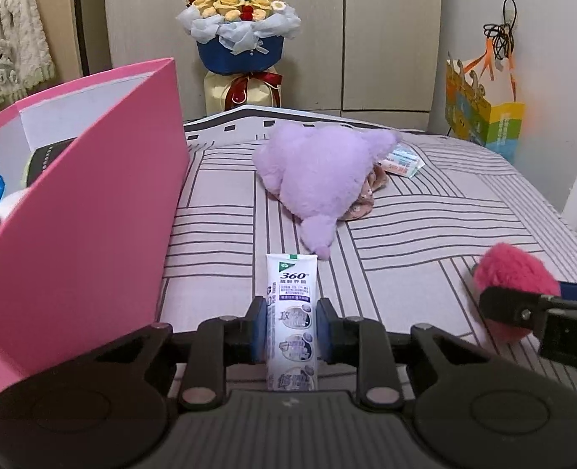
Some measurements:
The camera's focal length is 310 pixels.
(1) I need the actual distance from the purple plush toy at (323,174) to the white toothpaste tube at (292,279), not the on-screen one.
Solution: 8.8 centimetres.
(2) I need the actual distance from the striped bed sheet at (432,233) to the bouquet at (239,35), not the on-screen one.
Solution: 54.3 centimetres.
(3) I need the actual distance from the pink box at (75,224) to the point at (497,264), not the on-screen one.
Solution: 20.3 centimetres.
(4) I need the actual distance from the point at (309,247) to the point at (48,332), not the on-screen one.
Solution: 16.5 centimetres.
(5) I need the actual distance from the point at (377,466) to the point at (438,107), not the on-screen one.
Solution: 113.9 centimetres.
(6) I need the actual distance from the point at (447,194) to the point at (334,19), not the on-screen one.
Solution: 77.4 centimetres.
